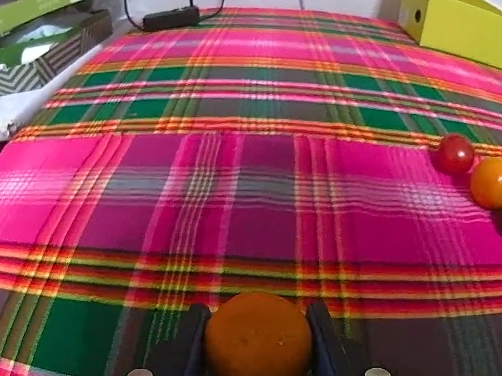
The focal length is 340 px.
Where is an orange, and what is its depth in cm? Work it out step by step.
Position in the image: (258, 343)
Edge pixels: (204, 346), (311, 346)
Apparent size = 311 - 204 = 107 px
Real size ≈ 3.2 cm
Depth = focal length · real size / apparent size = 340 · 3.2 / 107 = 10.2 cm
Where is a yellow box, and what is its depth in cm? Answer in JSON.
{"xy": [458, 17], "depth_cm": 39.6}
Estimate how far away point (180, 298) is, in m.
0.144
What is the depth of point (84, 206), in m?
0.182
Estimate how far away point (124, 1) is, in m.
0.581
